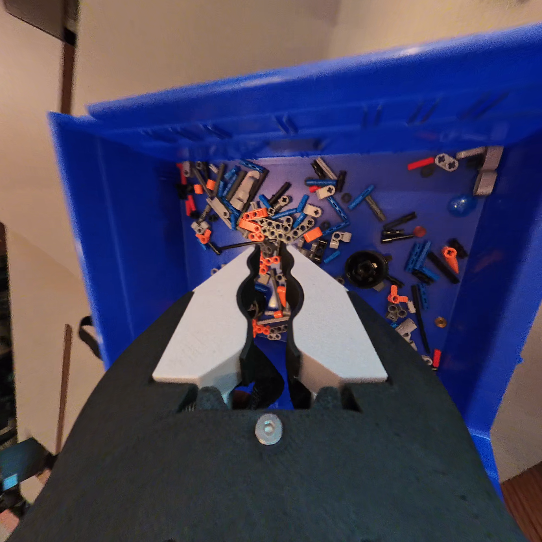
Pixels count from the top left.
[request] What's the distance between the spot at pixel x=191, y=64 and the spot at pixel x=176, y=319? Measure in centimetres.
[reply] 23.9 centimetres
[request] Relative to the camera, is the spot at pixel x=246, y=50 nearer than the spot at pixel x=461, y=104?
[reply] no
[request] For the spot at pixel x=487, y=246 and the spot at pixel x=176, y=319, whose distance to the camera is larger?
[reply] the spot at pixel x=487, y=246
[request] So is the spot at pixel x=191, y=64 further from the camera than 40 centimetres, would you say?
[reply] no
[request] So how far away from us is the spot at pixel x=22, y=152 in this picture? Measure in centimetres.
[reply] 30.3 centimetres
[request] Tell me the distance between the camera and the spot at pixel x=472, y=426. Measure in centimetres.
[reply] 15.9 centimetres
